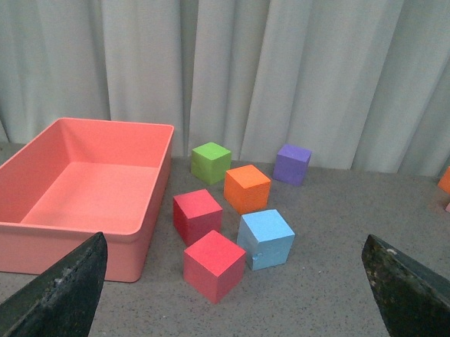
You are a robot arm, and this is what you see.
Camera distance of the red cube located at [214, 260]?
Options: 386 mm | 593 mm
386 mm
What's the image-vertical offset of the red cube located at [214, 260] from the gripper's line in the wrist camera?
Options: down by 204 mm | up by 204 mm
down by 204 mm
